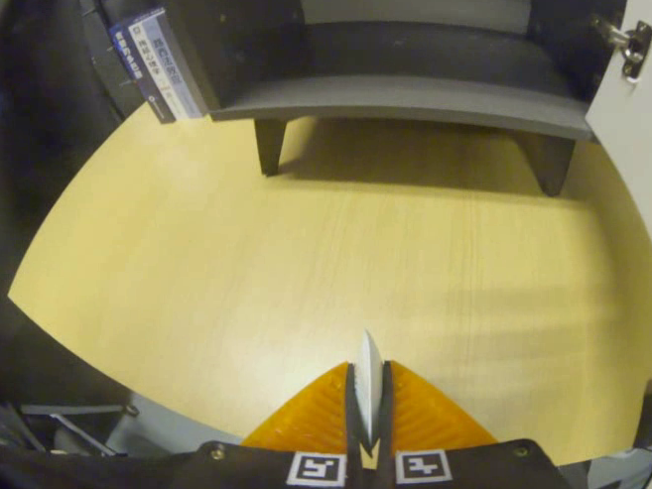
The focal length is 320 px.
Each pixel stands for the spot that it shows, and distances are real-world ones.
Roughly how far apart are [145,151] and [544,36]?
2.176ft

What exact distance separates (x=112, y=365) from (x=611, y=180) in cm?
67.8

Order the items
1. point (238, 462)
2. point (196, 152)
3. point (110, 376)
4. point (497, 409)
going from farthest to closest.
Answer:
point (196, 152) → point (110, 376) → point (497, 409) → point (238, 462)

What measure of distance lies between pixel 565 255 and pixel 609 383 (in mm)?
160

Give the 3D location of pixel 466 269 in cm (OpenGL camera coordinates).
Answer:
(12.9, -2.7, -28.0)

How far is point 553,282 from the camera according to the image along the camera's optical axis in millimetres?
254

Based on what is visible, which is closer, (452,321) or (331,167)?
(452,321)

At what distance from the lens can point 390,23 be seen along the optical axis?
36.4cm

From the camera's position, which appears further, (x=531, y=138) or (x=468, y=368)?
(x=531, y=138)

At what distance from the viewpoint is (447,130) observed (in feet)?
1.283

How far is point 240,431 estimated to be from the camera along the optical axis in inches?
8.96

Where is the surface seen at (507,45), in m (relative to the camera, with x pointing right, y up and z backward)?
(0.225, 0.304, -0.298)

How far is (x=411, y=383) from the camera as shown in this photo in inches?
4.68

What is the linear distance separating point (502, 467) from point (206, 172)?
1.488ft

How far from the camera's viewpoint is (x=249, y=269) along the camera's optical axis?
317 mm

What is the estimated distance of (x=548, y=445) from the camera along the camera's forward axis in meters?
0.171

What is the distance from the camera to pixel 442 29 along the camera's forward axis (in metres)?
0.338

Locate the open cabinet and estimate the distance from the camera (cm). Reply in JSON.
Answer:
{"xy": [403, 98], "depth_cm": 23.5}
